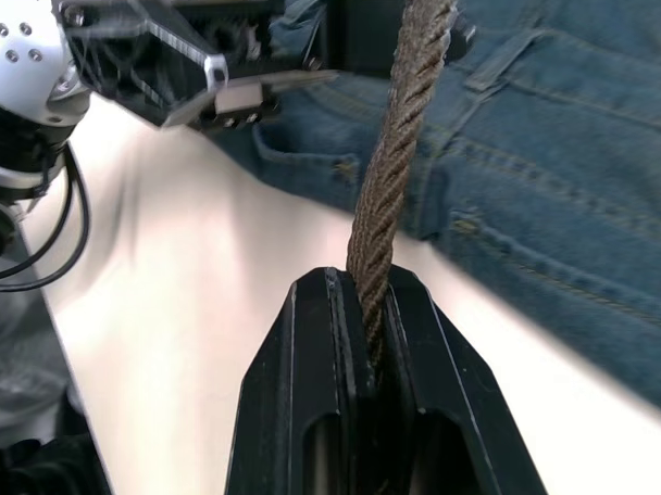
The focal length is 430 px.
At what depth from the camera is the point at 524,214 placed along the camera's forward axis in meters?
0.20

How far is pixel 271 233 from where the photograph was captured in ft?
0.83

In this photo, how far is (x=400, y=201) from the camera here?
0.248ft

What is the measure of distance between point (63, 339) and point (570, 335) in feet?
1.04

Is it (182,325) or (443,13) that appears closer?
(443,13)

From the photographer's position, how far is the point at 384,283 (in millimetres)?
73

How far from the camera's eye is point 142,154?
1.080 ft

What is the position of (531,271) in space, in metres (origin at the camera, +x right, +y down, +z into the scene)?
(0.090, 0.011, 0.192)

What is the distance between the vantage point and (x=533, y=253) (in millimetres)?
193

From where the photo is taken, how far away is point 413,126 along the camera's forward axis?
76 millimetres

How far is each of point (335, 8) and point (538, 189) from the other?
0.13m

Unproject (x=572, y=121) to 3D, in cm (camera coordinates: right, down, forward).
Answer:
(12.4, -6.5, 21.7)

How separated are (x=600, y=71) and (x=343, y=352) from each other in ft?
0.80

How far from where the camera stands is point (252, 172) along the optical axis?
0.890ft

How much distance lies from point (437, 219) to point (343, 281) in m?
0.15

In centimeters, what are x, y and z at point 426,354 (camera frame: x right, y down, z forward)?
(1.4, 1.6, 6.3)

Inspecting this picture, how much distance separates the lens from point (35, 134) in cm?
21.7

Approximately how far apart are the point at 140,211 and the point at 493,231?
24.1 cm

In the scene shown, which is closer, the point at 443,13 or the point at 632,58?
the point at 443,13

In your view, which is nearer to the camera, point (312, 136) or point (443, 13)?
point (443, 13)

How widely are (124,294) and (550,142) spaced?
275mm
